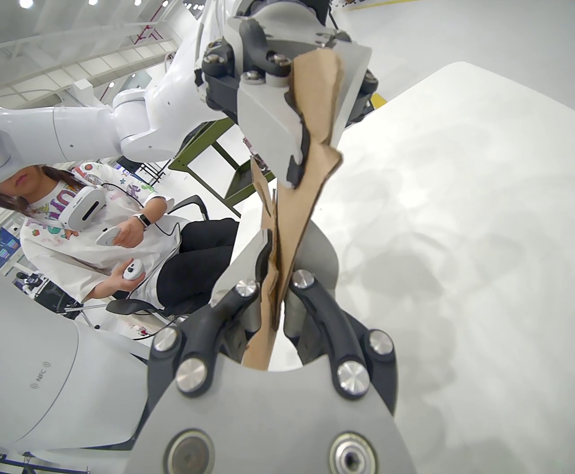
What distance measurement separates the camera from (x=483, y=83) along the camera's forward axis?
31.1cm

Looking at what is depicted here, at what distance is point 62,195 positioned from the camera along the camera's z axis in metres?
0.65

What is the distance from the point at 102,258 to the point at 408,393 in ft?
2.90

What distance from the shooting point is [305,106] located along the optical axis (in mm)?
69

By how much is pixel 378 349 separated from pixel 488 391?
177 millimetres

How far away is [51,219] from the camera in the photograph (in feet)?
2.03

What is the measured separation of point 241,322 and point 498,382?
0.694 feet

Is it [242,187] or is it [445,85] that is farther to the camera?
[242,187]

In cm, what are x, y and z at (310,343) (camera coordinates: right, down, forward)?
(1.0, 4.4, 8.0)

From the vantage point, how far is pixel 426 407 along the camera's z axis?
0.17m

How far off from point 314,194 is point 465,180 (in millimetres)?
290

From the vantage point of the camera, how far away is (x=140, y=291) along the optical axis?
2.539 ft

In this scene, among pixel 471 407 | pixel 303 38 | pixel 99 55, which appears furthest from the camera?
pixel 99 55

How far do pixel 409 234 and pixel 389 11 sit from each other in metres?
3.19

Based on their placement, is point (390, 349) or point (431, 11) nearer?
point (390, 349)

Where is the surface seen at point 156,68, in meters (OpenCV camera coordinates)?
(-3.226, -4.029, 5.194)

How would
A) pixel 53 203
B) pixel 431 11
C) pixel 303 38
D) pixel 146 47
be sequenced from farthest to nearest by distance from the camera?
1. pixel 146 47
2. pixel 431 11
3. pixel 53 203
4. pixel 303 38

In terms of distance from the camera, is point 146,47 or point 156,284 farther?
point 146,47

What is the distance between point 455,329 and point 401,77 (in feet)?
5.60

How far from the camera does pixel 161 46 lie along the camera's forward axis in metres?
5.35

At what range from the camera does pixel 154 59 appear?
521.9 cm

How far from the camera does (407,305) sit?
22.2cm

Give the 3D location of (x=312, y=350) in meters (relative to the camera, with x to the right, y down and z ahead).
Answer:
(0.011, 0.045, 0.078)
